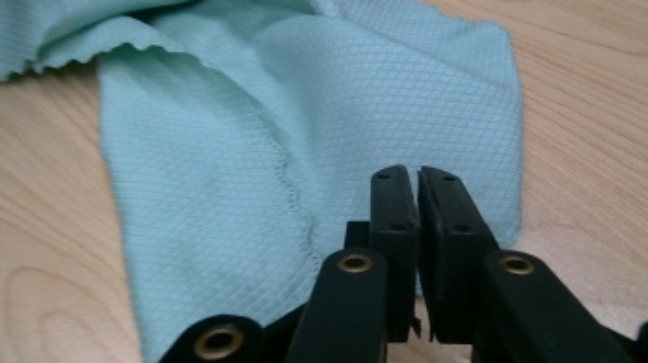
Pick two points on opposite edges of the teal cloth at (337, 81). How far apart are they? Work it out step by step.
Actual size ≈ 16.5 cm
Opposite edges: (107, 161), (498, 27)
Size in the image = sqrt((498 - 107)^2 + (161 - 27)^2) = 413 px
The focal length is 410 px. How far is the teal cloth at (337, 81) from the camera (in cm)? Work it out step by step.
Depth = focal length * actual size / size in the image = 410 * 16.5 / 413 = 16.4 cm
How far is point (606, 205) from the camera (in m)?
0.137
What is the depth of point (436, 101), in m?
0.134
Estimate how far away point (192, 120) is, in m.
0.155
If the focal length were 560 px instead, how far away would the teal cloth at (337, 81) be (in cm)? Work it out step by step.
Depth = focal length * actual size / size in the image = 560 * 16.5 / 413 = 22.4 cm
